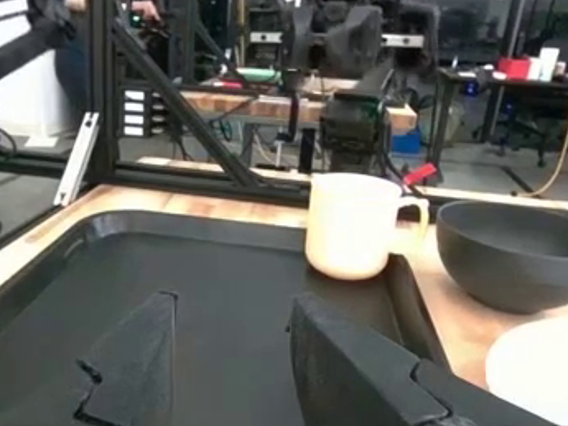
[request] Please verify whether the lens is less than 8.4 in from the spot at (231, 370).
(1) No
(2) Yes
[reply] 1
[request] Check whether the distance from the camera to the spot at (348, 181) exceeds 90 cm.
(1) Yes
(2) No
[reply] 2
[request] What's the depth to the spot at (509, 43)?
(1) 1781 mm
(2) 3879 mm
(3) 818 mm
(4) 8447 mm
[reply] 2
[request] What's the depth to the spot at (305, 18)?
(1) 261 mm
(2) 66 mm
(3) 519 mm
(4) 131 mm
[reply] 3
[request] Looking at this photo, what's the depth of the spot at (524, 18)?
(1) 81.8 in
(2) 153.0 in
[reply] 2
